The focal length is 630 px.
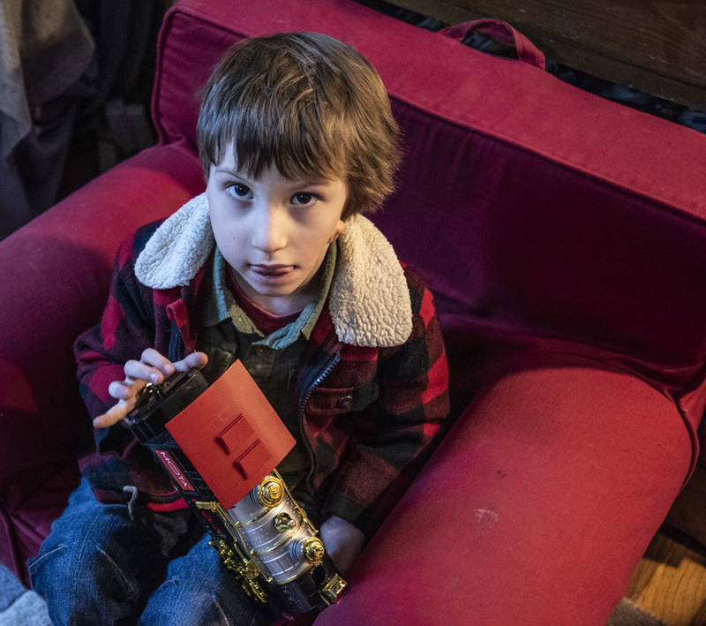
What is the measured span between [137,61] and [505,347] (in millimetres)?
1068

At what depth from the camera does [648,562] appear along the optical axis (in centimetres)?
127

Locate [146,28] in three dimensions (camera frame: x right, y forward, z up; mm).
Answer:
(-454, 1387, 624)

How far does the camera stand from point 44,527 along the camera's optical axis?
92 cm

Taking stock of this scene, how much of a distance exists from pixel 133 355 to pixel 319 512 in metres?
0.34

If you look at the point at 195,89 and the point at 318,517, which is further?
the point at 195,89

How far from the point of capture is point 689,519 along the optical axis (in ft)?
3.99

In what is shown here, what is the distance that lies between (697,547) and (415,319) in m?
0.88

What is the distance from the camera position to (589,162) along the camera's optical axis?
31.3 inches

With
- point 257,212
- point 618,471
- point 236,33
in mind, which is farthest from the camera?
point 236,33

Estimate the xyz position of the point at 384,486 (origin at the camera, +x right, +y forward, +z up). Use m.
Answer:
(0.04, 0.84, -0.23)

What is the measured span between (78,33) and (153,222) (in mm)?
673

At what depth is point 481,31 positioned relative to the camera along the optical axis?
1.00 metres

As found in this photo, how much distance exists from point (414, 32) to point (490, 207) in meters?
0.31

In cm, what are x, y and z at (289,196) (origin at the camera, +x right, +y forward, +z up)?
(-7, 65, 12)

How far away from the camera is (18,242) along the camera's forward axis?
971mm

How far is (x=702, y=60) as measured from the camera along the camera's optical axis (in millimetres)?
910

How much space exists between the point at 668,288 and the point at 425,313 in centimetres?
30

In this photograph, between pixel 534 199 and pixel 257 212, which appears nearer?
pixel 257 212

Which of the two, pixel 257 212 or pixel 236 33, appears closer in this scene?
pixel 257 212

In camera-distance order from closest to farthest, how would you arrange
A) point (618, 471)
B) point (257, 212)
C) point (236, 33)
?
point (257, 212)
point (618, 471)
point (236, 33)

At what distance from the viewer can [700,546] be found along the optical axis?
49.6 inches

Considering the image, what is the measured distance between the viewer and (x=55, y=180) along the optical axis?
4.73 feet
